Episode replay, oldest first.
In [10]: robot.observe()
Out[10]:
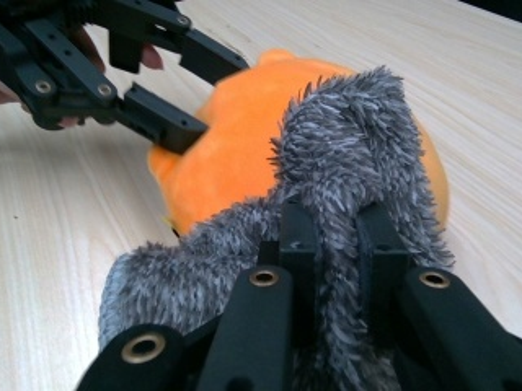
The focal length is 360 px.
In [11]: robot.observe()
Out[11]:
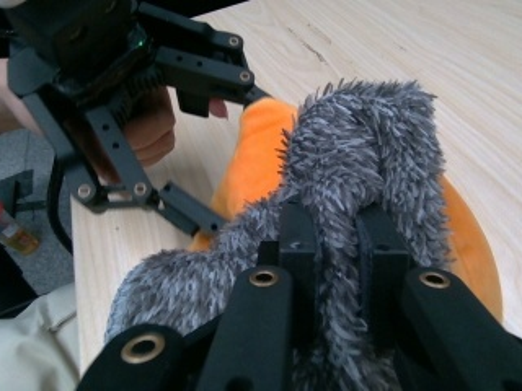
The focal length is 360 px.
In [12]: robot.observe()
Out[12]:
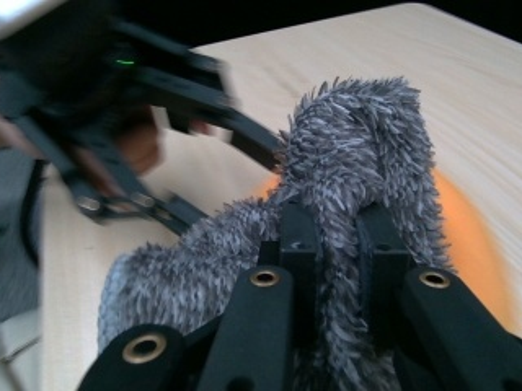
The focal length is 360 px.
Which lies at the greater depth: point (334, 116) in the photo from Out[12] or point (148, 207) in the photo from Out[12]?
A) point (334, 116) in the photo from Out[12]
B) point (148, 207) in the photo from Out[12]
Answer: B
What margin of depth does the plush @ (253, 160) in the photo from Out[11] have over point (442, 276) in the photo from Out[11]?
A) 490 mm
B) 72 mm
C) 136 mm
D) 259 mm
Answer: B
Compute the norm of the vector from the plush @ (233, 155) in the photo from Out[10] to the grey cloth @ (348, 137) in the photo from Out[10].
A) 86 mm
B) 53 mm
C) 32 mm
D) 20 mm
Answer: B
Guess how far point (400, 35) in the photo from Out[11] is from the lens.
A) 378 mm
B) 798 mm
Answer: A
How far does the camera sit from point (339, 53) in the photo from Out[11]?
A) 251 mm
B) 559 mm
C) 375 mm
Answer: C
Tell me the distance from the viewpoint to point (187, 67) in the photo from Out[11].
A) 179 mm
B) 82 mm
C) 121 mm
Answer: A
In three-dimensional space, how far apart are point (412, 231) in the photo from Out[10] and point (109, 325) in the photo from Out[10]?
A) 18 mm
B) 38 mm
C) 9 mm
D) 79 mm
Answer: D
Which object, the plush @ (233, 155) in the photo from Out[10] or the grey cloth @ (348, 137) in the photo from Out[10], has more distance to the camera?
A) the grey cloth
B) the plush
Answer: B
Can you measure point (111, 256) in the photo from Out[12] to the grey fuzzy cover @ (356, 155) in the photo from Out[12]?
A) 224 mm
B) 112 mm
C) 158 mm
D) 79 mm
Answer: A
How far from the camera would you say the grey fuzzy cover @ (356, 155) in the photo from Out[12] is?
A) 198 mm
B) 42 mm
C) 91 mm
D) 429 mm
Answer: C
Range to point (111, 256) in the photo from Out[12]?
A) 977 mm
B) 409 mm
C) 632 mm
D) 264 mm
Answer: D
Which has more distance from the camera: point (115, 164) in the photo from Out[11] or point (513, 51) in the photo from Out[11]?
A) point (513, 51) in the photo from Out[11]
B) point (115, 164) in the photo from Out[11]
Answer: A
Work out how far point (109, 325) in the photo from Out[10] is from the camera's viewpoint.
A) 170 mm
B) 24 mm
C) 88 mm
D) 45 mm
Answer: C
